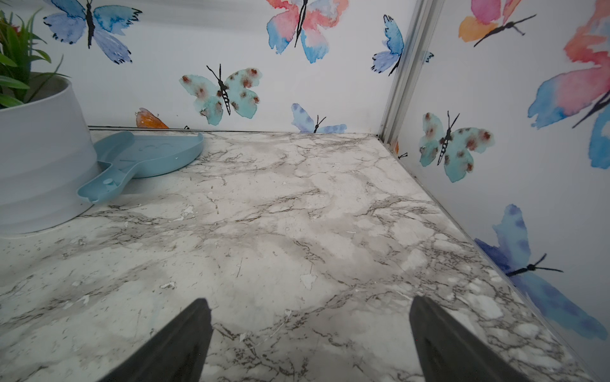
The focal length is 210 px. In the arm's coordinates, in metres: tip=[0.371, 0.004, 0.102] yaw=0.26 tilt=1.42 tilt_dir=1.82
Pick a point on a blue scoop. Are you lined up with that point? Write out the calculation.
Blue scoop: at (132, 155)
Spot straight below the gripper: below the image
Gap right in the image ≈ -0.265 m
Gap up in the image ≈ 0.245 m
Image right, in the arm's axes = (cos(yaw), sin(yaw)) = (cos(0.26), sin(0.26)) = (0.966, 0.257)
Image up, in the arm's axes = (-sin(yaw), cos(yaw)) = (-0.257, 0.966)
Move = gap right · image right + gap up · image up = -0.265 · (0.966, 0.257) + 0.245 · (-0.257, 0.966) = (-0.319, 0.169) m
Target = tip + move = (0.371, 0.004) + (-0.319, 0.169) = (0.052, 0.173) m
Distance to move = √((-0.319)² + 0.169²) = 0.361 m
Lined up (within 0.02 m)? 0.361 ≥ 0.02, so no
